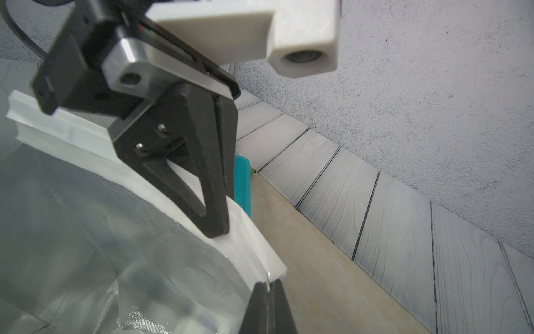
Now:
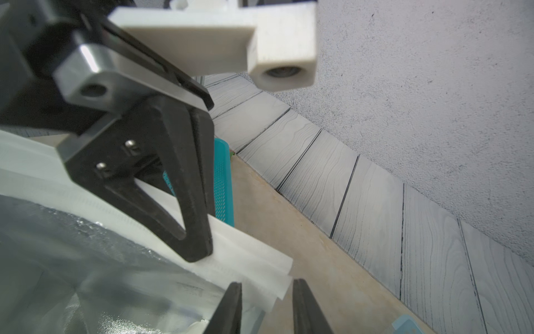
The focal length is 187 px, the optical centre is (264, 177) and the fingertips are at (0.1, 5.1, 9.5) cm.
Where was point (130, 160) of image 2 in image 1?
[162, 142]
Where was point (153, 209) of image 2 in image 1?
[180, 187]
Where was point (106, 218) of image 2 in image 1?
[146, 192]
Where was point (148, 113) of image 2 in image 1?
[176, 99]
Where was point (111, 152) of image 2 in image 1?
[147, 134]
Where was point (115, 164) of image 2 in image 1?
[150, 145]
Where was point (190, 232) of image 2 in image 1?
[209, 210]
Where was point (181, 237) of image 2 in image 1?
[202, 214]
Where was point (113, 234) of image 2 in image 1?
[151, 206]
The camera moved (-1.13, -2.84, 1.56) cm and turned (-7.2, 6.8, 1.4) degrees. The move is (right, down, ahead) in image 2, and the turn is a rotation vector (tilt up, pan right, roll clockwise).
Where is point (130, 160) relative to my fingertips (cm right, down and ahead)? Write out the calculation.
Match in image 1: (162, 142)
Lens distortion: small
With the camera's turn undone = (162, 142) rotated by (7.2, -6.8, -1.4) degrees = (126, 116)
Disparity in y = 116 − 160 = -44 px
Pixels from centre = 116 − 177 = -61 px
Depth = (focal length × move down − pixels from centre × move ahead) / disparity = (187 × (-2.84) − (-61) × 1.56) / (-44) = (-531.08 − (-95.16)) / (-44) = -435.92 / (-44) = 9.9 cm
Right of the camera = (x − centre x) × depth / focal length = (130 − 264) × 9.9 / 187 = -7.1 cm
Down from the camera = (y − centre y) × depth / focal length = (160 − 177) × 9.9 / 187 = -0.9 cm
From the fingertips = (right, down, depth) − fingertips = (-7.1, -0.9, 9.9) − (0.1, 5.1, 9.5) = (-7.2, -6.0, 0.4) cm
Between the fingers? no
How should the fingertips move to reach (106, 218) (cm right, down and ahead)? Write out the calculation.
Match in image 1: (146, 192)
Lens distortion: small
With the camera's turn undone = (146, 192) rotated by (7.2, -6.8, -1.4) degrees = (113, 172)
Disparity in y = 172 − 218 = -46 px
Pixels from centre = 172 − 177 = -5 px
Depth = (focal length × move down − pixels from centre × move ahead) / disparity = (187 × (-2.84) − (-5) × 1.56) / (-46) = (-531.08 − (-7.8)) / (-46) = -523.28 / (-46) = 11.4 cm
Right of the camera ≈ -9.7 cm
Down from the camera ≈ 2.3 cm
From the fingertips = (right, down, depth) − fingertips = (-9.7, 2.3, 11.4) − (0.1, 5.1, 9.5) = (-9.8, -2.8, 1.9) cm
Between the fingers? no
